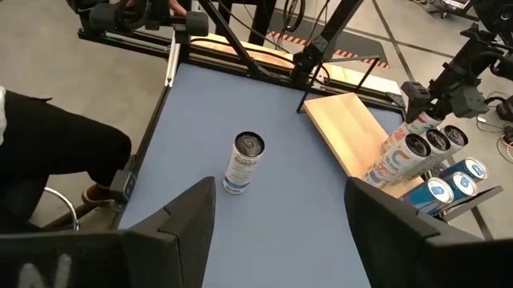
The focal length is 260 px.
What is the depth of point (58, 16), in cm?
191.1
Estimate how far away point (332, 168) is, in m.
0.666
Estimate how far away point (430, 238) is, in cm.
6.1
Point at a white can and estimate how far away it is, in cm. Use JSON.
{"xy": [410, 151], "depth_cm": 49.0}
